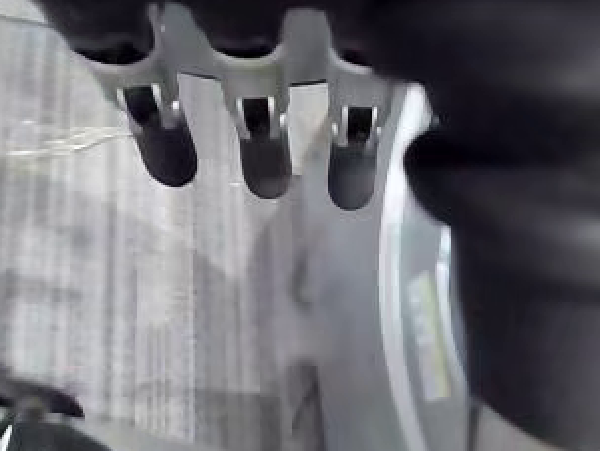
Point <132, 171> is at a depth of 671 mm.
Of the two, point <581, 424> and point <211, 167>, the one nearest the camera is point <581, 424>.
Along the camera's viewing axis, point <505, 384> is 75 mm out.
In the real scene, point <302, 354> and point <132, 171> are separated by 270 mm, point to point.
